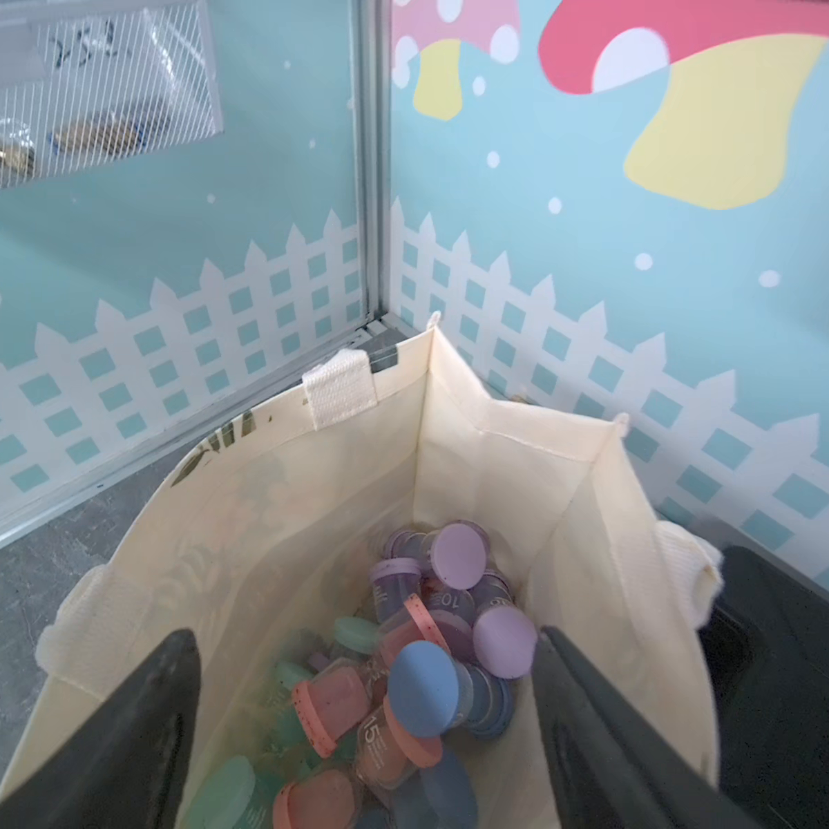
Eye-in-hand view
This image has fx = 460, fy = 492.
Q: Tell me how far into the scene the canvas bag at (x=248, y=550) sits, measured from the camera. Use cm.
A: 26.2 centimetres
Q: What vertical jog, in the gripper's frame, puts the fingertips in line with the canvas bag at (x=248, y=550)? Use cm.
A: down 10.0 centimetres
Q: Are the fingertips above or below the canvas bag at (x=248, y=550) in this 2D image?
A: below
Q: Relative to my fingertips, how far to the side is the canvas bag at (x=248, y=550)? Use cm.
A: left 7.0 centimetres
